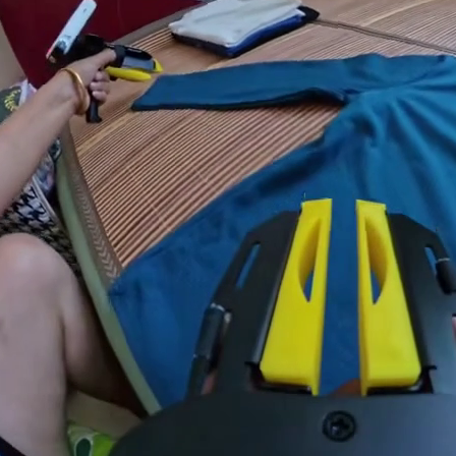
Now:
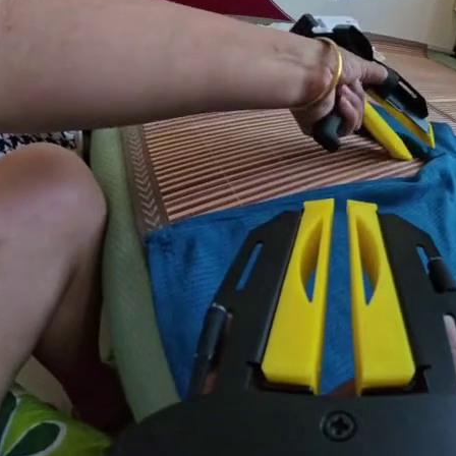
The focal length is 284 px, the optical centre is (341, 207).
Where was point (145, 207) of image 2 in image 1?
[104, 263]
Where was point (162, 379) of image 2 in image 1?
[150, 396]
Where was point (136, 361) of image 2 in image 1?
[136, 386]
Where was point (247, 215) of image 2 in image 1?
[174, 241]
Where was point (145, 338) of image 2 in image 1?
[133, 368]
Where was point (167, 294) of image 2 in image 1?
[133, 332]
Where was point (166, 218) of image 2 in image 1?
[120, 267]
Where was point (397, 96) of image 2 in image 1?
moved
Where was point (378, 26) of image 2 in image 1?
out of view
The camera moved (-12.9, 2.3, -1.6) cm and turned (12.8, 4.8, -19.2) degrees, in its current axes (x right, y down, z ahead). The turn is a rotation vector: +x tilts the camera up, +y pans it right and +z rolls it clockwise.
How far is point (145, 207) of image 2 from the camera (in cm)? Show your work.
In image 1: (104, 263)
Lens distortion: too large to triangulate
Depth by eye ~ 25.8 cm
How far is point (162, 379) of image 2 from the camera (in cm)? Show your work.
In image 1: (150, 396)
Lens distortion: too large to triangulate
Depth by eye ~ 16.6 cm
